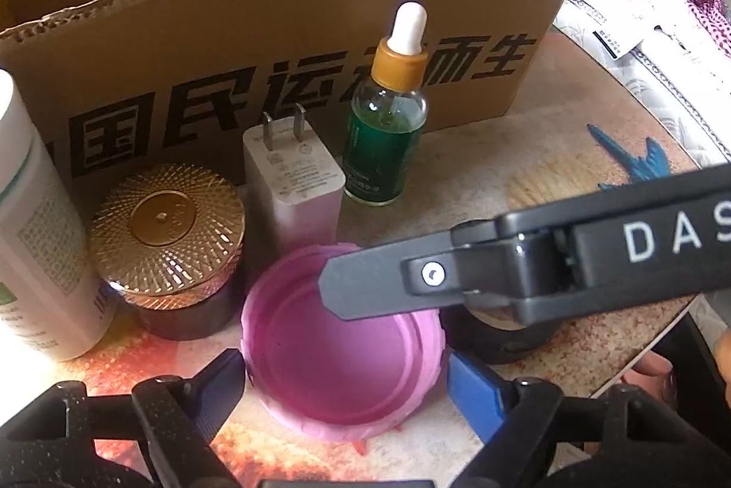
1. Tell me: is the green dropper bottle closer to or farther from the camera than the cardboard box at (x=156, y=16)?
farther
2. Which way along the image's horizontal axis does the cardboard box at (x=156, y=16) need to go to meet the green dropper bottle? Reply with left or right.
right
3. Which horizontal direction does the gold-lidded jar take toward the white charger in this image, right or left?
right
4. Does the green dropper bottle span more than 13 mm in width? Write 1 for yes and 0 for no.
1
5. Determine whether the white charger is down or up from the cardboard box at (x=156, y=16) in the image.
down
